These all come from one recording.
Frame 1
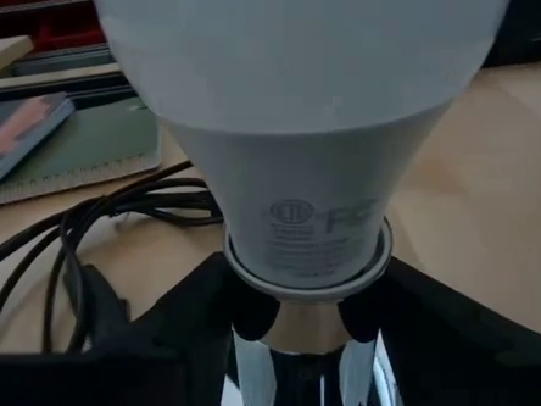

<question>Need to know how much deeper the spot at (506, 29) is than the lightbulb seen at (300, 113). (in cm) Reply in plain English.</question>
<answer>My estimate is 2.5 cm.</answer>
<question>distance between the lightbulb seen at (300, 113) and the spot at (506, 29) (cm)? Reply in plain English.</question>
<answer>approx 5.5 cm</answer>
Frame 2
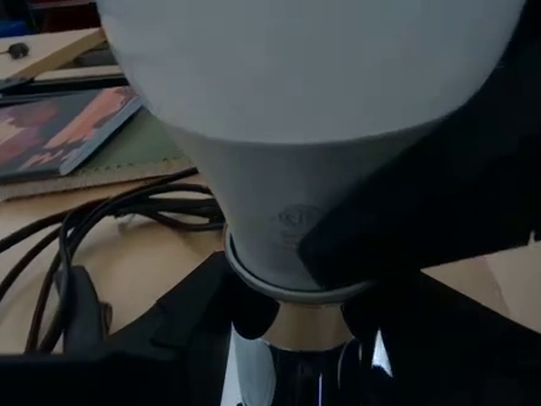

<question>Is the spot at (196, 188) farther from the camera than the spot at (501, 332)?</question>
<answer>yes</answer>
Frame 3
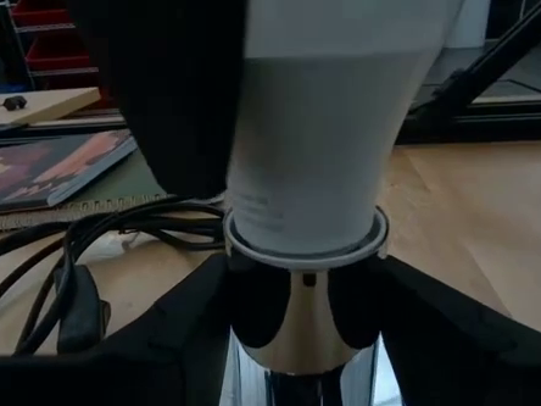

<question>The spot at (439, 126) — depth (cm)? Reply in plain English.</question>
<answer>It's roughly 37.6 cm from the lens.</answer>
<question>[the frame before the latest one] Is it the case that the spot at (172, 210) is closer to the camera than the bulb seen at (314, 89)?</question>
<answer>no</answer>
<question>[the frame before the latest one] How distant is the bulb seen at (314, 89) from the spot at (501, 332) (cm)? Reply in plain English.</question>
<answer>Roughly 5.0 cm in a straight line.</answer>
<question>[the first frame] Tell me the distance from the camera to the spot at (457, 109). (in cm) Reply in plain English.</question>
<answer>32.1 cm or so.</answer>
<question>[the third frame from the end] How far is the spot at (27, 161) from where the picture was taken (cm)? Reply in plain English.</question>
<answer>Maybe 29.3 cm.</answer>
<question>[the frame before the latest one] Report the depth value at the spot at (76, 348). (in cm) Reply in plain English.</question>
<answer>17.3 cm.</answer>
